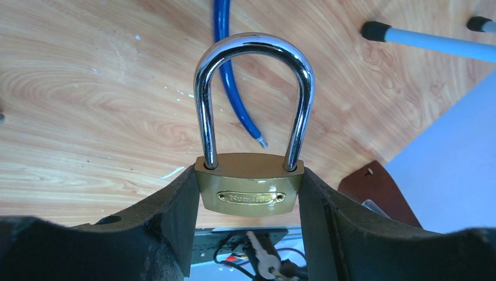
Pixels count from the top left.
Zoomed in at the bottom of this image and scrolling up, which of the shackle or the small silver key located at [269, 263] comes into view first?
the small silver key
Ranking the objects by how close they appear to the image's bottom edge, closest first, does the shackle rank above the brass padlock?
no
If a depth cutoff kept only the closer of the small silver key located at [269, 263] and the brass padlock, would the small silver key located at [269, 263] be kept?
no
